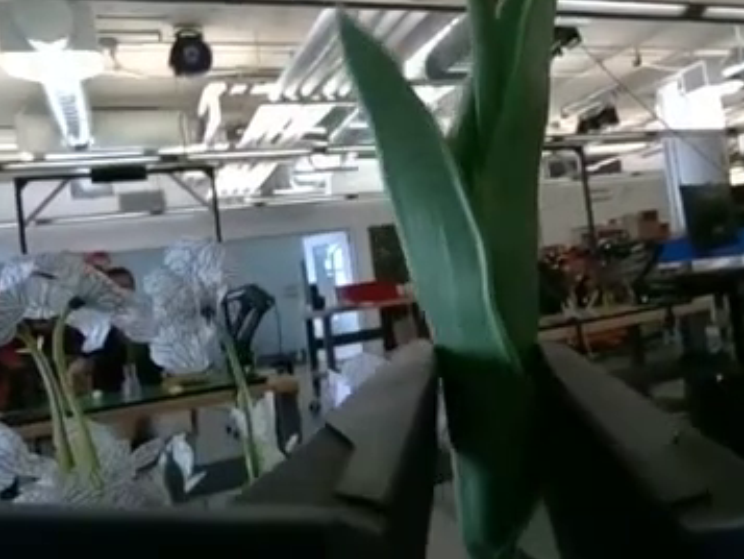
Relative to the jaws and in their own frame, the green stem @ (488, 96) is 0.3 centimeters to the left, 4.5 centimeters up and 0.9 centimeters back.
